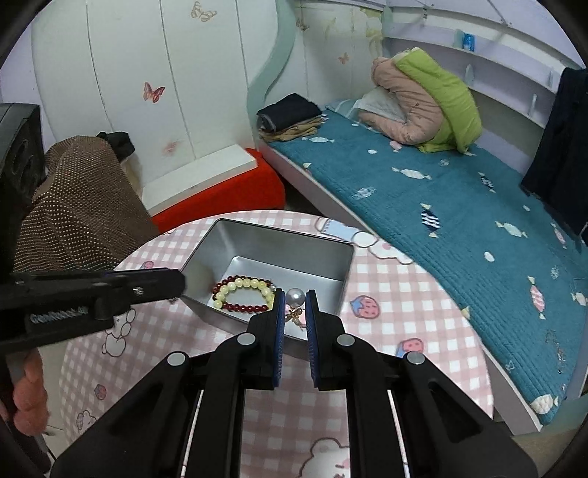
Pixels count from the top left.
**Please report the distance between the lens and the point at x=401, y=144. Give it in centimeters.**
I'd estimate 102.6 centimeters.

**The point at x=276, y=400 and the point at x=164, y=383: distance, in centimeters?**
I'd say 15.3 centimeters.

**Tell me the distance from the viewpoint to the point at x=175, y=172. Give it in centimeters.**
About 113.4 centimeters from the camera.

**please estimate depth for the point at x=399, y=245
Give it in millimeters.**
That's 617 millimeters.

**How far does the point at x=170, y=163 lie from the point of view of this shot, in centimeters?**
The depth is 112.5 centimeters.

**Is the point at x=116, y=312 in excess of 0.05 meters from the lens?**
Yes.

